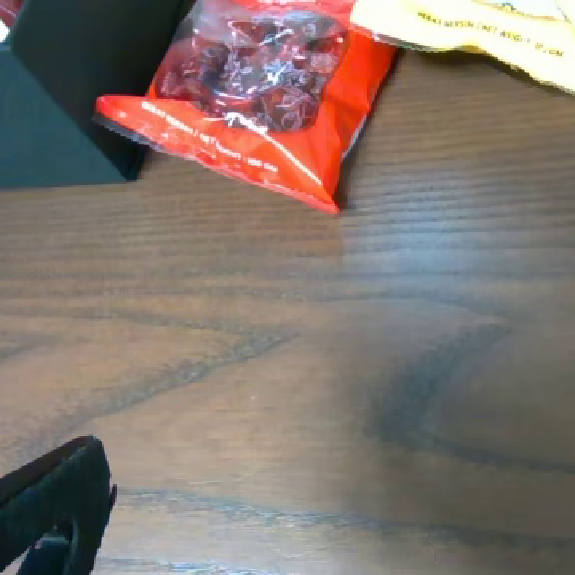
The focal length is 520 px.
How deep is the yellow bag at (524, 31) relative to the fingertips, in the gripper's pointing direction?
Options: 162 millimetres | 235 millimetres
Answer: 162 millimetres
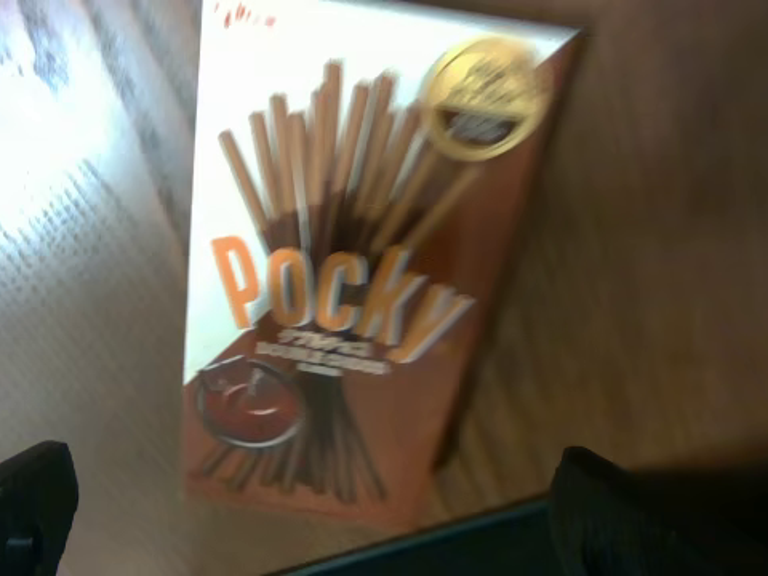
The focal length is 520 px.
How deep is the Pocky box at (378, 103) relative to the fingertips, in the gripper's pointing direction?
Options: 23 millimetres | 207 millimetres | 48 millimetres | 99 millimetres
Answer: 48 millimetres
